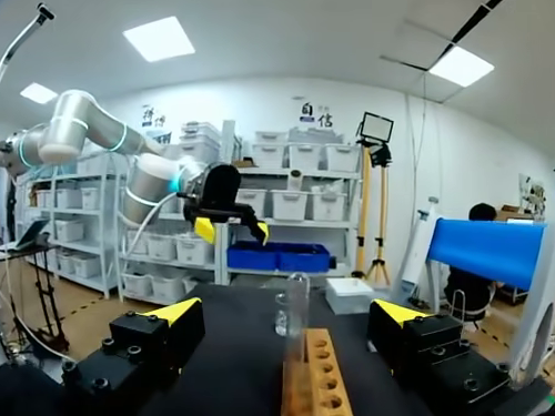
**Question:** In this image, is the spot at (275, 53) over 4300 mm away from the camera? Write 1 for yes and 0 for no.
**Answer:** 0

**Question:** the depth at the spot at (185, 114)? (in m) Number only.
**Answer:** 2.535

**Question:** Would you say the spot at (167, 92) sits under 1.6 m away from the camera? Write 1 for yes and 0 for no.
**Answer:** 0

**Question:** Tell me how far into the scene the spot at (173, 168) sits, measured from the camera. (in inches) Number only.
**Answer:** 20.2

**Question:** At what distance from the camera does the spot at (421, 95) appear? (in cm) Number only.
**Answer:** 238.9

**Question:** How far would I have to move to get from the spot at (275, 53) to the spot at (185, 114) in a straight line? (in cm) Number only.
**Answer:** 127.0

